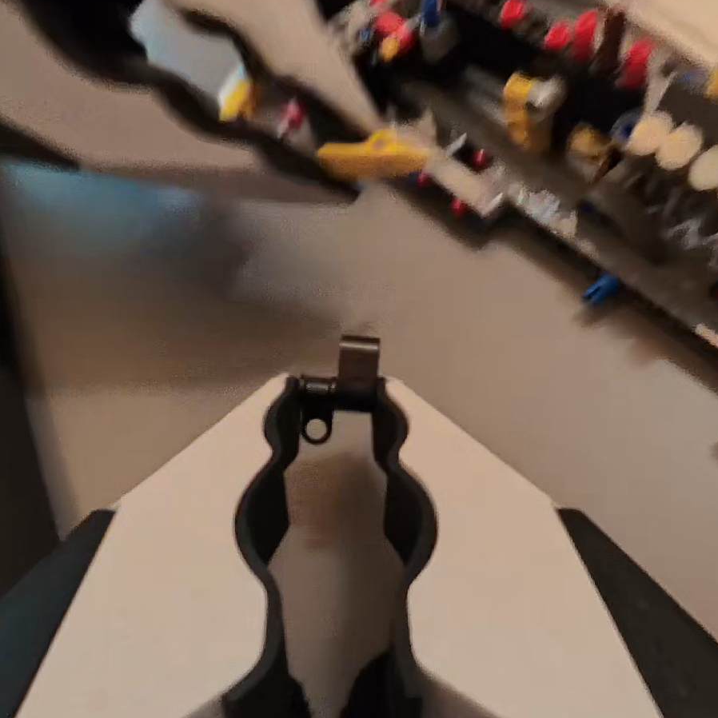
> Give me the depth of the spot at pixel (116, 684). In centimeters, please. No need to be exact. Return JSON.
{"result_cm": 6}
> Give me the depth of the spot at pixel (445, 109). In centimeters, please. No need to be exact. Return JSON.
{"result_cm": 21}
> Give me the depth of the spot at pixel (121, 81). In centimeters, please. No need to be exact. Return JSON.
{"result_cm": 15}
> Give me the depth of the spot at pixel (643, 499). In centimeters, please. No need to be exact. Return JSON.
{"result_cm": 15}
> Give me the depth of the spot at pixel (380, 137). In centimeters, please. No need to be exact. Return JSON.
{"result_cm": 15}
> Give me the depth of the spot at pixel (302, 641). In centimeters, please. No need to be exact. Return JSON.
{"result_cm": 15}
